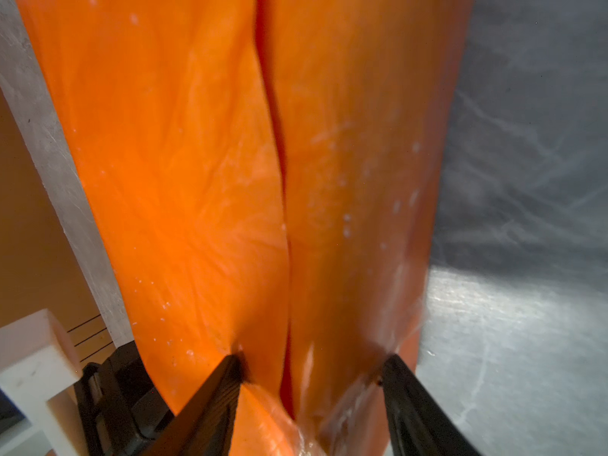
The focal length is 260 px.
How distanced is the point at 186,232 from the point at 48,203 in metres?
0.640

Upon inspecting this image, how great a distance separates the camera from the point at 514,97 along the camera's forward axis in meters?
0.083

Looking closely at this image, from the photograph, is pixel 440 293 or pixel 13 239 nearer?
pixel 440 293

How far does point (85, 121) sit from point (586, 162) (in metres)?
0.178

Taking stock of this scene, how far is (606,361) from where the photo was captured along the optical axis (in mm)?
91

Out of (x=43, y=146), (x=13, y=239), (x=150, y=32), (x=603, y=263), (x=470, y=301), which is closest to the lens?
(x=150, y=32)

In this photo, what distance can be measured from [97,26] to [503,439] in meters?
0.223

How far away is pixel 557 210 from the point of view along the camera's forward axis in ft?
0.280

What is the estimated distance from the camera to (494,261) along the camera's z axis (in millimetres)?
102

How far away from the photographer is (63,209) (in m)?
0.481

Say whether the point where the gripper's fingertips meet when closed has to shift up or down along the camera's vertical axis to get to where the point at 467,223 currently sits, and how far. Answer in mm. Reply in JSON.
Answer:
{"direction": "up", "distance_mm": 51}

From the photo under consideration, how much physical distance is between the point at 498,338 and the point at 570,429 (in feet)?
0.142

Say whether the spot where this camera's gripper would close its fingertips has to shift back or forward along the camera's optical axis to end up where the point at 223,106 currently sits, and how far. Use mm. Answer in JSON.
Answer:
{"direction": "back", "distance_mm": 38}

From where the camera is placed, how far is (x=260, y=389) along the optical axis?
8.8cm

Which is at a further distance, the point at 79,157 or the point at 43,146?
the point at 43,146

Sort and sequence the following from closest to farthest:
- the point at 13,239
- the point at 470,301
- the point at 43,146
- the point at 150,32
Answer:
the point at 150,32 → the point at 470,301 → the point at 43,146 → the point at 13,239

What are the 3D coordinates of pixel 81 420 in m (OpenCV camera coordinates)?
(-0.144, 0.117, 0.173)

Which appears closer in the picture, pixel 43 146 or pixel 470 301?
pixel 470 301

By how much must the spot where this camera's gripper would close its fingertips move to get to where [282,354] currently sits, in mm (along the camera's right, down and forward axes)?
(-10, -12, -16)

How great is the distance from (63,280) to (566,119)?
0.773 m

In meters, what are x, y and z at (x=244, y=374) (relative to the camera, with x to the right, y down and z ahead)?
(-0.021, 0.048, 0.093)

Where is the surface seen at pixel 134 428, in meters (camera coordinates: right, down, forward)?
(-0.102, 0.113, 0.159)

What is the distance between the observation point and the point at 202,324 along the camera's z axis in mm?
102

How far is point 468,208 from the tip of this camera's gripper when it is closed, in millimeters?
84

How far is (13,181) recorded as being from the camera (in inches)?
19.34

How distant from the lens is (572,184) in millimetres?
81

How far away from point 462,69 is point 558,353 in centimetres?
10.8
